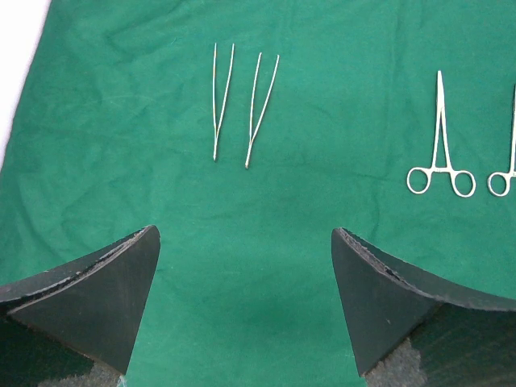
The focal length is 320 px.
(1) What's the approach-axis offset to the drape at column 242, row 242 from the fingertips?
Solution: 0.092 m
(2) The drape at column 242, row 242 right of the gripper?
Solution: no
